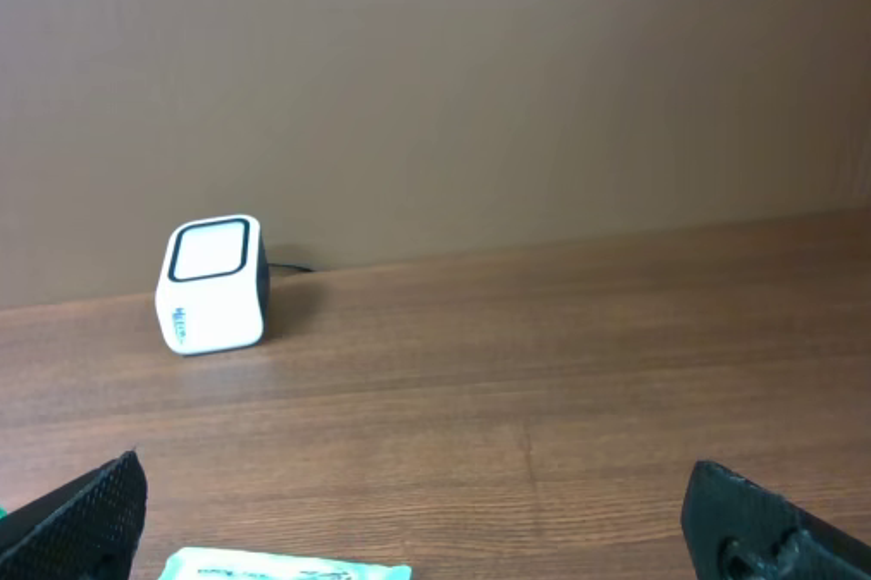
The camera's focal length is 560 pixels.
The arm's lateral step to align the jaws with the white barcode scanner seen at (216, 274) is 17.9 cm left.
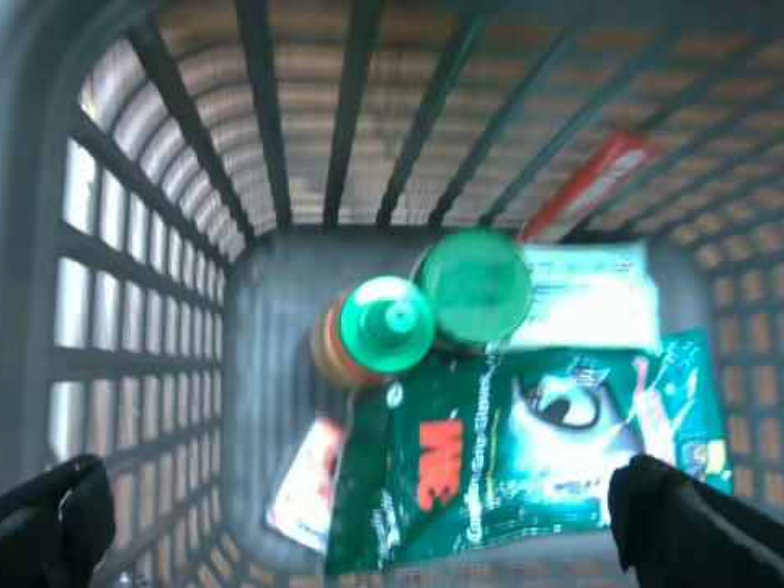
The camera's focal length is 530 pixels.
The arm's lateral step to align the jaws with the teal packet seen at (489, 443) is 7.9 cm right.
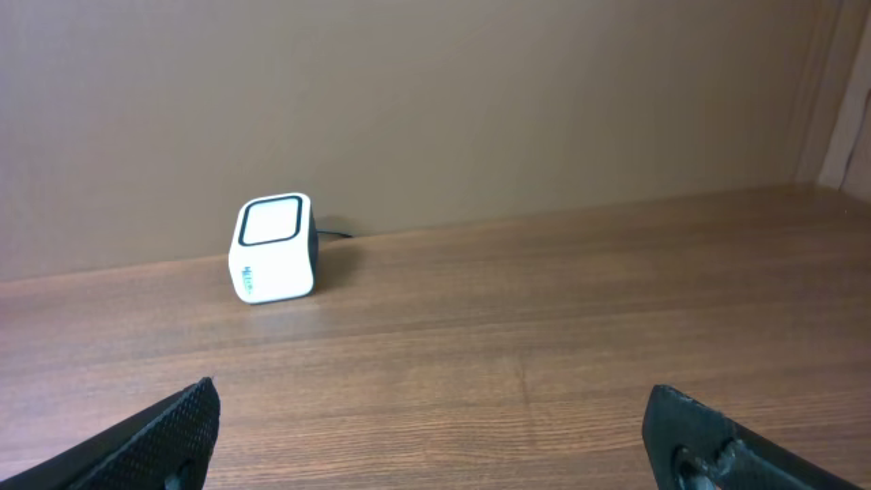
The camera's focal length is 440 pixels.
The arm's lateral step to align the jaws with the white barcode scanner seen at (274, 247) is 17.6 cm left.
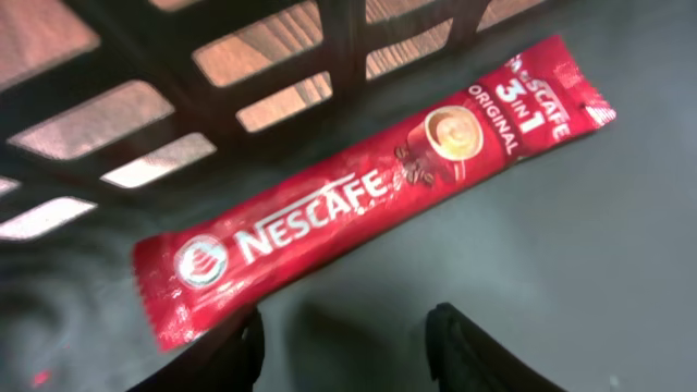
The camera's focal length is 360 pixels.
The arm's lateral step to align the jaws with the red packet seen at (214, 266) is 3.9 cm left.
